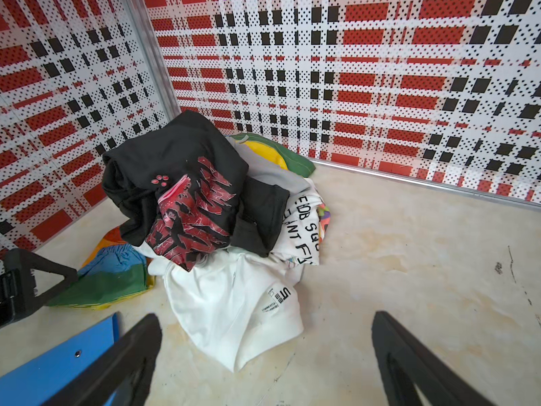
Without touching the camera, which way should the black garment located at column 186, row 183 be moved sideways so that it's centred horizontally in the frame?
[1] right [2] left

1

To close up the space between the gripper and the white T-shirt located at column 232, row 305, which way should the gripper move sideways?
[1] left [2] right

1

Which vertical direction in the image is the black garment located at column 186, row 183 from the white T-shirt located at column 232, row 305? Pick up or down.
[1] up [2] down

1

